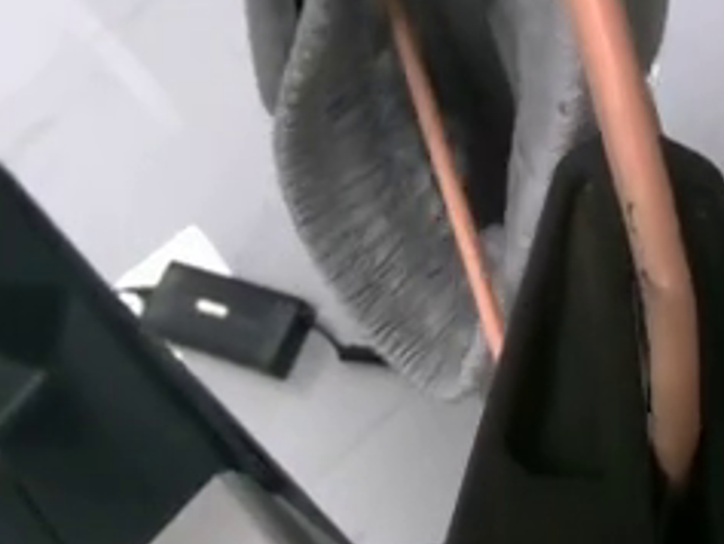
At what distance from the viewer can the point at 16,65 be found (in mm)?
1572

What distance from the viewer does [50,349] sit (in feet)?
1.372

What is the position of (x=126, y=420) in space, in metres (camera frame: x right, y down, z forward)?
(-0.085, 0.055, 0.399)

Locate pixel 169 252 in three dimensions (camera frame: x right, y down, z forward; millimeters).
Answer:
(-242, -30, 1361)

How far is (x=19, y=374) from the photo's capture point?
0.417 meters

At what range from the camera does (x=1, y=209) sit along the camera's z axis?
0.450m

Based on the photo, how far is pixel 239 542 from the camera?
0.359 metres

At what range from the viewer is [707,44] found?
4.139ft

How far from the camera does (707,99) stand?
4.045 ft

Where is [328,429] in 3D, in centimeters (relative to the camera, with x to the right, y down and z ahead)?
(-3.2, 18.4, 121.4)

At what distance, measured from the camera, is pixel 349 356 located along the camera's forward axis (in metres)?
1.235

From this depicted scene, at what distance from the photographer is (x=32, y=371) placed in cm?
41.7
